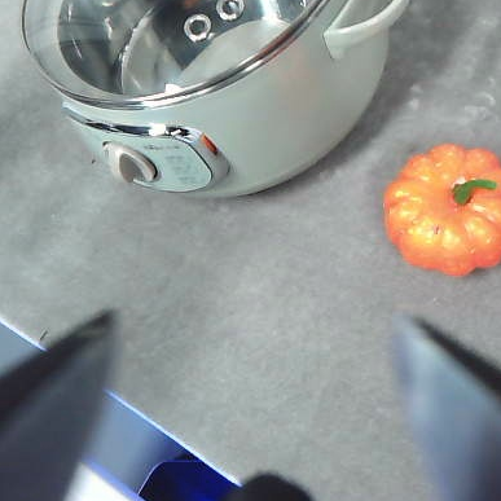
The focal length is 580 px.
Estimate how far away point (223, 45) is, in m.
0.50
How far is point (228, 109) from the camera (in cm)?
34.5
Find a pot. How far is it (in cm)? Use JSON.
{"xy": [209, 38], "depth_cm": 50.6}
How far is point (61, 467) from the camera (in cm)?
9.9
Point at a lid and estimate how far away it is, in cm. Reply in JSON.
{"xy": [157, 7], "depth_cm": 49.7}
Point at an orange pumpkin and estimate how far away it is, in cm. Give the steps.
Pixel: (452, 203)
Opposite edges: (447, 143), (460, 275)
Size in the image = √((460 − 447)² + (275 − 143)²) = 133 px
Physical size ≈ 8.3 cm
Distance from the camera = focal length × physical size ÷ size in the image = 580 × 8.3 ÷ 133 = 36.2 cm
